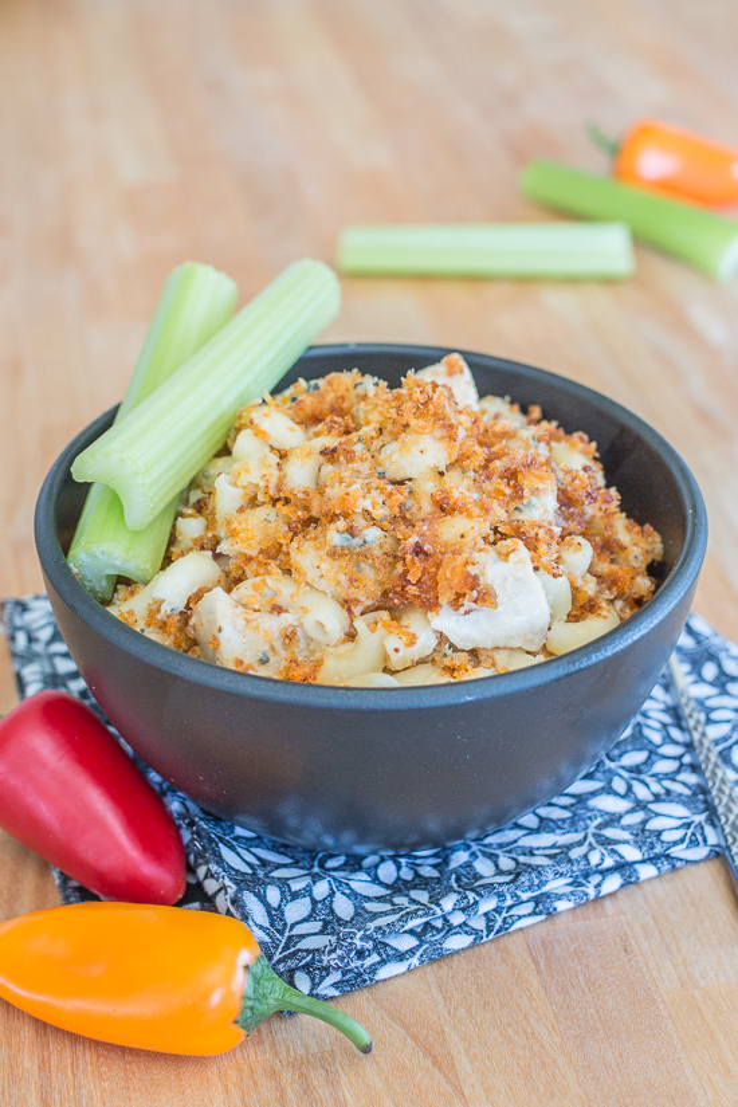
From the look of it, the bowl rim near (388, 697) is 13.4 in from the camera.
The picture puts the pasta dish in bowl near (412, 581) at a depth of 14.5 in.
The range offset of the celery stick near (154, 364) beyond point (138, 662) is 3.4 in.
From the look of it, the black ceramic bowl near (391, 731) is 13.5 in from the camera.
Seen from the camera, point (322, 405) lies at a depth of 16.3 in.
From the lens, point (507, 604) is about 14.3 in away.
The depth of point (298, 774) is 14.0 in.
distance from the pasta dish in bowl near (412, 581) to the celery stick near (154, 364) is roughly 4.4 in
